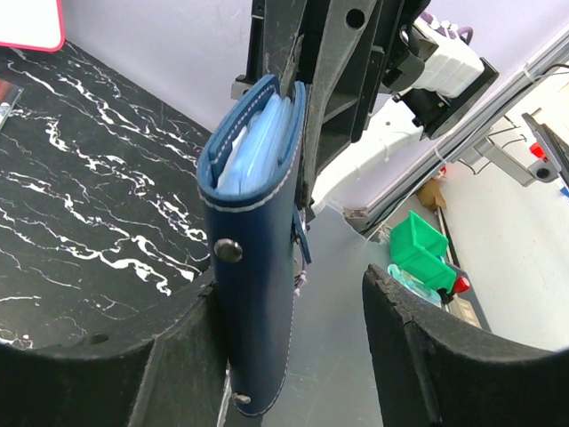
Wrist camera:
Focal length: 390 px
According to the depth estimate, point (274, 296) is 11.1 centimetres from the camera.
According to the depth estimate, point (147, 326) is 8.0 centimetres from the camera.
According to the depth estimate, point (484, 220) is 305.8 centimetres from the camera.
